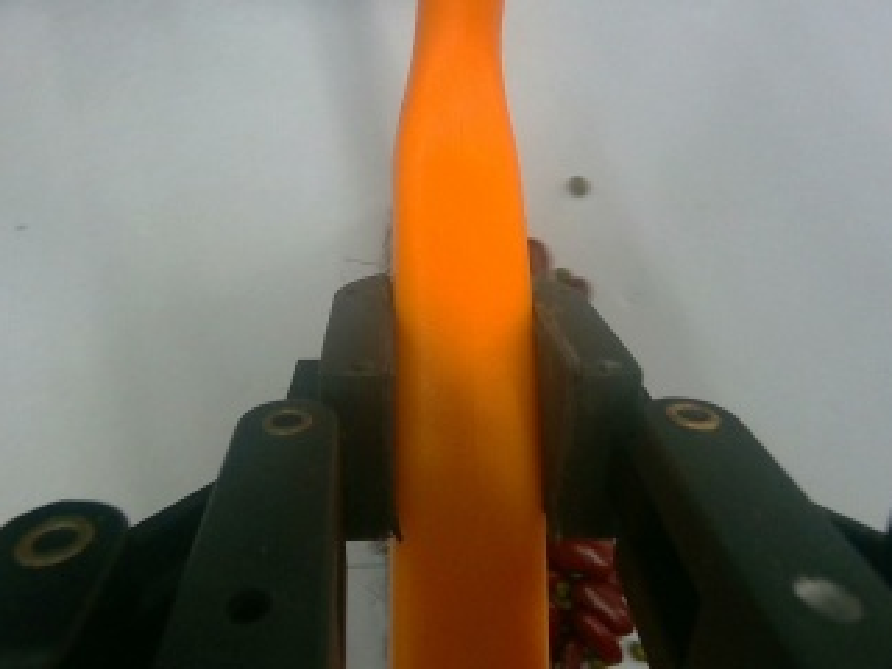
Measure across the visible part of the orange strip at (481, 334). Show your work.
Physical span ≈ 2.0 cm
Edge pixels: (397, 334), (531, 334)
Apparent span = 531 - 397 = 134 px
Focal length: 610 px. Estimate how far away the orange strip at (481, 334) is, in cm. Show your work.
Depth = focal length · physical span / apparent span = 610 · 2.0 / 134 = 9.1 cm
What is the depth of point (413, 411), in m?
0.089
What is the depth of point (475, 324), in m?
0.090
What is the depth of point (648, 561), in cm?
7.2
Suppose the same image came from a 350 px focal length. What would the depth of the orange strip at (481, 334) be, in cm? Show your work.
Depth = focal length · physical span / apparent span = 350 · 2.0 / 134 = 5.2 cm
